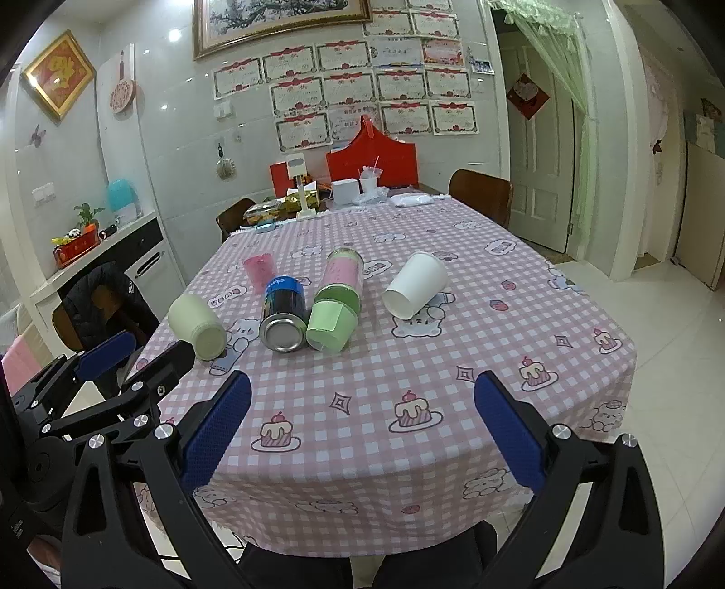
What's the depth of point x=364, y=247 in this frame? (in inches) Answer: That's 25.9 inches.
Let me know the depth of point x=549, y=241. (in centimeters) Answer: Maybe 208.9 centimeters.
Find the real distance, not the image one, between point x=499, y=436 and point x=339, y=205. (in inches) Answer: That's roughly 41.5 inches.
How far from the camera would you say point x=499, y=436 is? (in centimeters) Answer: I'd estimate 8.5 centimeters.
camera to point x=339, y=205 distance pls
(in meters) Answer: About 1.050 meters.
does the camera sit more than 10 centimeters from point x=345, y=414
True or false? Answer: true
